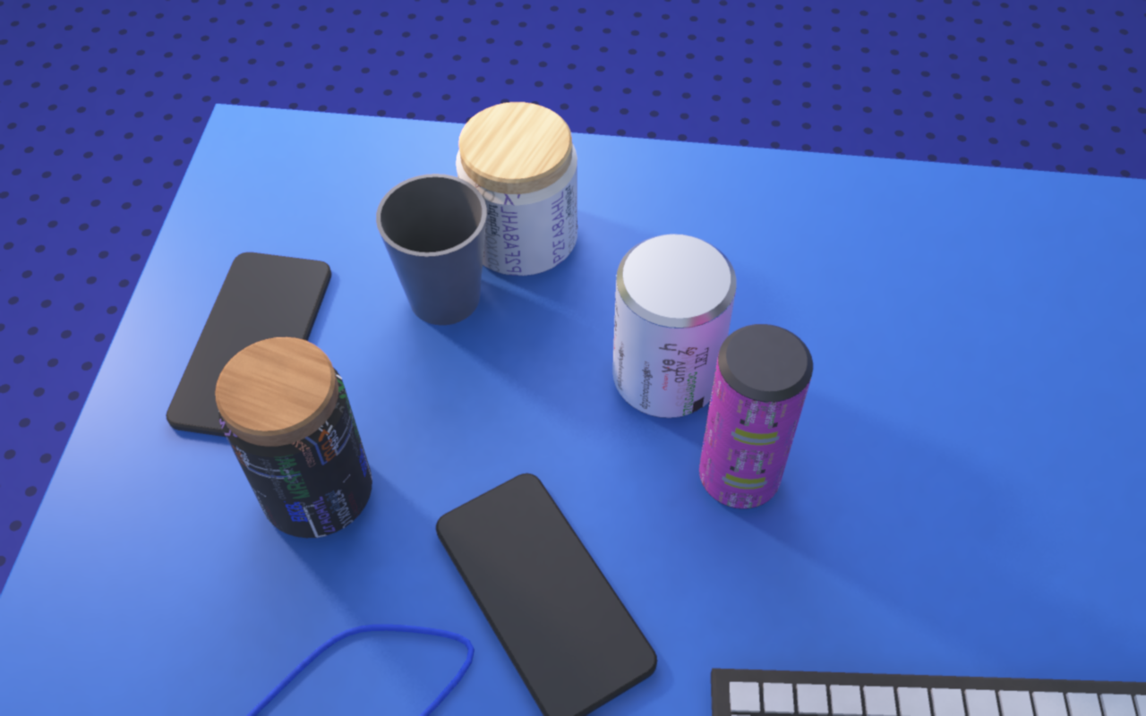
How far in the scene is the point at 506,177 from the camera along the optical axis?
0.759m

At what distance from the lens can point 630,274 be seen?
699mm

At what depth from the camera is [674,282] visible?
695 millimetres

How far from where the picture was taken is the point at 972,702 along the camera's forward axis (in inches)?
25.16

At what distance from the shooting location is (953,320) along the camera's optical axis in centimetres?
81.4

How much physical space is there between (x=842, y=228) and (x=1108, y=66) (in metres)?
1.380

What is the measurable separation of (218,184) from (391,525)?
0.340 meters

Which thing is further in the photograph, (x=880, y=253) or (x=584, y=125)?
(x=584, y=125)

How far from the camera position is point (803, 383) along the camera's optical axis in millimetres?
626

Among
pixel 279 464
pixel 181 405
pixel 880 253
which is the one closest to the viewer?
pixel 279 464

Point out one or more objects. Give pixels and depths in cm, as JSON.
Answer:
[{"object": "phone", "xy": [243, 320], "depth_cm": 80.8}, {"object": "jar", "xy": [522, 185], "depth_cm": 76.1}]

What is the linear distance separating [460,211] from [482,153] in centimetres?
4.5

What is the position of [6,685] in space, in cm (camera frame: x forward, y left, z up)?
(66.6, 33.1, -19.2)

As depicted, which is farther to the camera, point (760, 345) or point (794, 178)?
point (794, 178)

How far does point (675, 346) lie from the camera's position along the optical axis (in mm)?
696

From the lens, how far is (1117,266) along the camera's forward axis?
842 millimetres

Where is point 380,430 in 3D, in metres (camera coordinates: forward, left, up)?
(0.764, 0.130, -0.049)

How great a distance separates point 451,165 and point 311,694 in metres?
0.430
